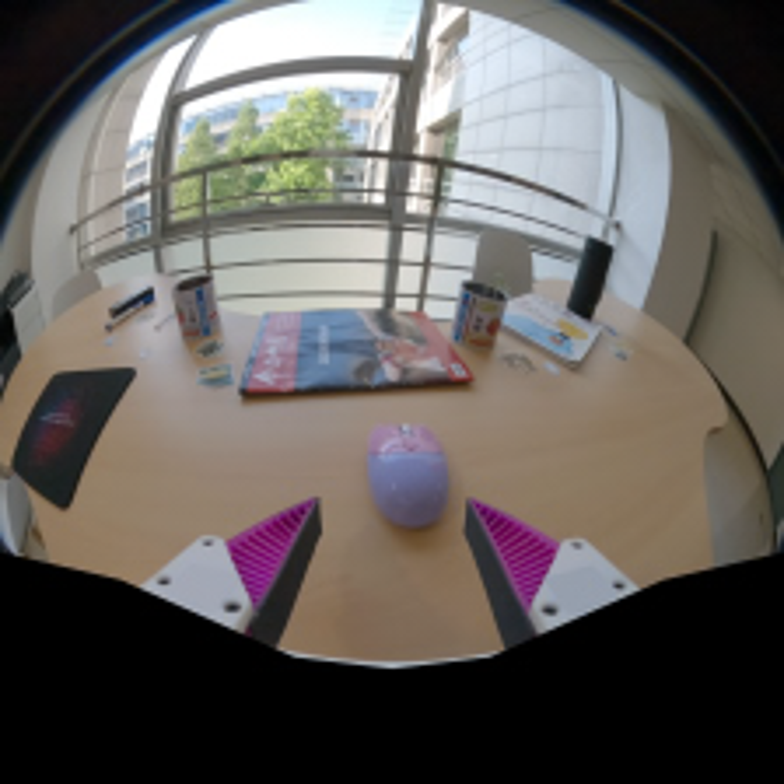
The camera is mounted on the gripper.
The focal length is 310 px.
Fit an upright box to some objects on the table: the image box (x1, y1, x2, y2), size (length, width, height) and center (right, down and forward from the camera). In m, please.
1. purple computer mouse: [368, 424, 448, 528]; [0.092, 0.059, 0.034]; [0.011, 0.066, 0.241] m

